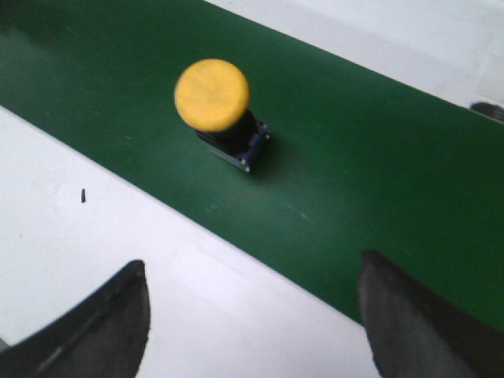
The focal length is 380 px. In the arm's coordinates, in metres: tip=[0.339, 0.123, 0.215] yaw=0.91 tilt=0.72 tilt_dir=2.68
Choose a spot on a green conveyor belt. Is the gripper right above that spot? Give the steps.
Green conveyor belt: at (372, 163)
Going straight down, the gripper lands at: (299, 305)
Offset right in the picture ≈ 0.056 m
Offset up in the picture ≈ 0.080 m
Picture right, in the arm's axes = (cos(yaw), sin(yaw)) = (cos(0.91), sin(0.91)) = (0.614, 0.790)
Picture up, in the arm's axes = (-sin(yaw), cos(yaw)) = (-0.790, 0.614)
Move = offset right * picture right + offset up * picture up = 0.056 * (0.614, 0.790) + 0.080 * (-0.790, 0.614) = (-0.029, 0.093) m
New position = tip + move = (0.339, 0.123) + (-0.029, 0.093) = (0.310, 0.216) m
Length of the move = sqrt((-0.029)^2 + 0.093^2) = 0.097 m
Lined up (within 0.02 m)? 0.097 >= 0.02, so no
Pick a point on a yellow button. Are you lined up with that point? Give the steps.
Yellow button: at (213, 92)
Going straight down, the gripper lands at: (299, 305)
Offset right in the picture ≈ -0.023 m
Offset up in the picture ≈ 0.090 m
Picture right, in the arm's axes = (cos(yaw), sin(yaw)) = (cos(0.91), sin(0.91)) = (0.614, 0.790)
Picture up, in the arm's axes = (-sin(yaw), cos(yaw)) = (-0.790, 0.614)
Move = offset right * picture right + offset up * picture up = -0.023 * (0.614, 0.790) + 0.090 * (-0.790, 0.614) = (-0.085, 0.037) m
New position = tip + move = (0.339, 0.123) + (-0.085, 0.037) = (0.254, 0.160) m
Length of the move = sqrt((-0.085)^2 + 0.037^2) = 0.093 m
Lined up (within 0.02 m)? 0.093 >= 0.02, so no
